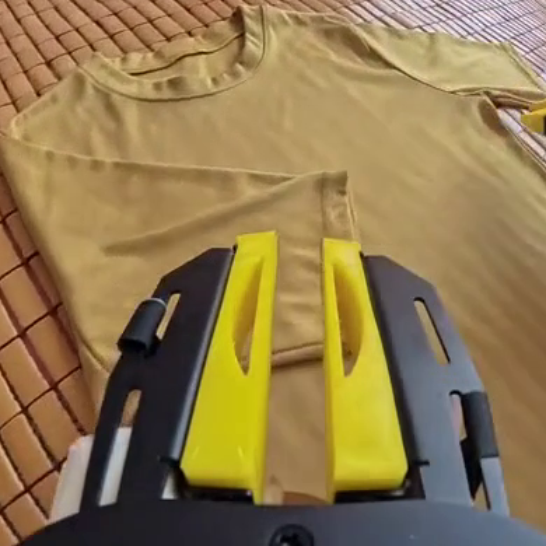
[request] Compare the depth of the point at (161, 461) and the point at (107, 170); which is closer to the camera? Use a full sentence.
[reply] Of the point at (161, 461) and the point at (107, 170), the lower depth value goes to the point at (161, 461).
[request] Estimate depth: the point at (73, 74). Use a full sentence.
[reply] The point at (73, 74) is at a depth of 27.0 centimeters.
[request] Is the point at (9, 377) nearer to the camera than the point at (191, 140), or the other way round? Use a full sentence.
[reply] Between the point at (191, 140) and the point at (9, 377), the lens is nearest to the point at (9, 377).
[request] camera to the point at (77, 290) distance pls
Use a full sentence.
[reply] The point at (77, 290) is at a depth of 20.9 centimeters.
